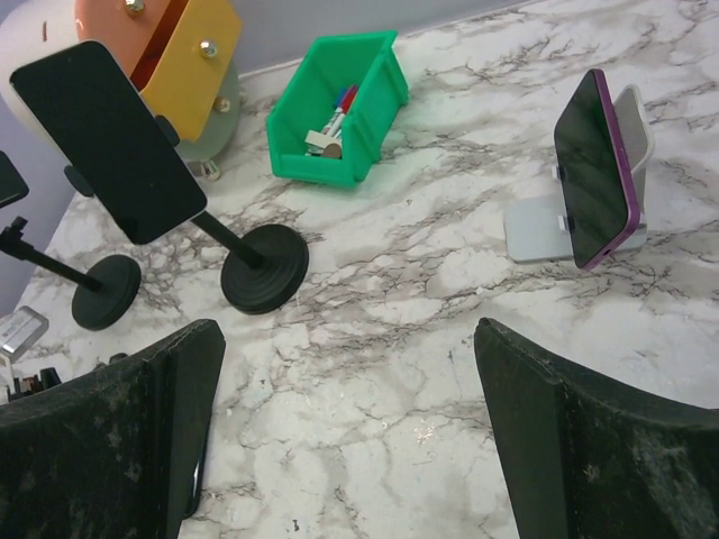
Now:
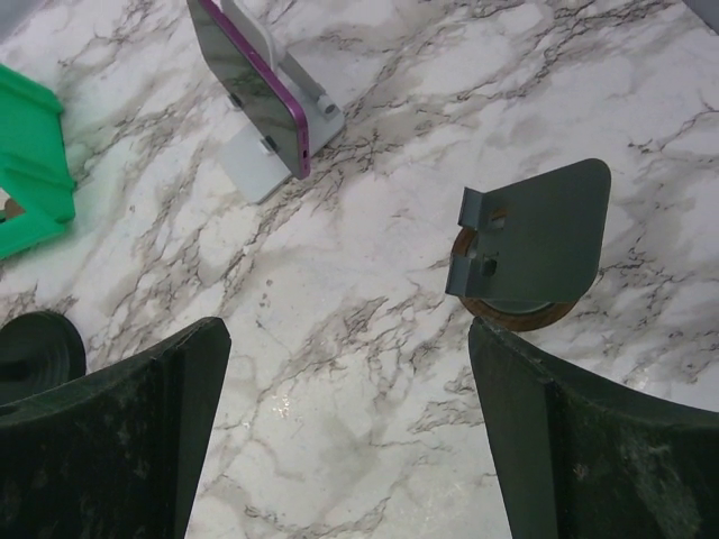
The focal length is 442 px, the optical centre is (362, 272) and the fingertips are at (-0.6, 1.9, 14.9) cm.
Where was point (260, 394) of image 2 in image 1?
[412, 410]
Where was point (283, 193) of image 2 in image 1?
[543, 268]
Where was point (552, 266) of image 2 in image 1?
out of view
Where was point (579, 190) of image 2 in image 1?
out of view
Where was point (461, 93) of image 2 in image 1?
out of view
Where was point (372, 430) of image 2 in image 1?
[489, 516]
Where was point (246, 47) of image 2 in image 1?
[618, 142]
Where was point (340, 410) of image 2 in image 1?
[473, 475]
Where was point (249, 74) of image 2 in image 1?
[597, 163]
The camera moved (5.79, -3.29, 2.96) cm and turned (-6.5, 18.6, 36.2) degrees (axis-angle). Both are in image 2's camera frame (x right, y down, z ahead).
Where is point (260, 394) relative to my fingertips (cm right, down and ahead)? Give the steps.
Match in image 1: (412, 410)
Lens distortion: small
With the camera's turn undone = (412, 410) rotated by (6.5, -18.6, -36.2) degrees = (332, 348)
Disparity in x = 332 - 260 = 72 px
Pixels from centre = 332 - 362 = -30 px
Depth = (focal length * move right - pixels from centre * move ahead) / disparity = (442 * 5.79 - (-30) * 2.96) / 72 = (2559.18 - (-88.8)) / 72 = 2647.98 / 72 = 36.8 cm
Right of the camera = (x - centre x) * depth / focal length = (260 - 362) * 36.8 / 442 = -8.5 cm
Down from the camera = (y - centre y) * depth / focal length = (394 - 272) * 36.8 / 442 = 10.2 cm
Offset = (right, down, depth) - fingertips = (-8.5, 10.2, 36.8) - (-0.6, 1.9, 14.9) = (-7.9, 8.3, 21.9) cm
Is that point where the fingertips would close? no
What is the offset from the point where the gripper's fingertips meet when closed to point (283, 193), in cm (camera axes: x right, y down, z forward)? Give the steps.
Match in image 1: (543, 268)
Lens distortion: small
With the camera's turn undone = (543, 268) rotated by (6.5, -18.6, -36.2) degrees = (351, 164)
Disparity in x = 351 - 283 = 68 px
Pixels from centre = 351 - 362 = -11 px
Depth = (focal length * move right - pixels from centre * move ahead) / disparity = (442 * 5.79 - (-11) * 2.96) / 68 = (2559.18 - (-32.56)) / 68 = 2591.74 / 68 = 38.1 cm
Right of the camera = (x - centre x) * depth / focal length = (283 - 362) * 38.1 / 442 = -6.8 cm
Down from the camera = (y - centre y) * depth / focal length = (193 - 272) * 38.1 / 442 = -6.8 cm
Offset = (right, down, depth) - fingertips = (-6.8, -6.8, 38.1) - (-0.6, 1.9, 14.9) = (-6.2, -8.7, 23.2) cm
Is that point where the fingertips would close? no
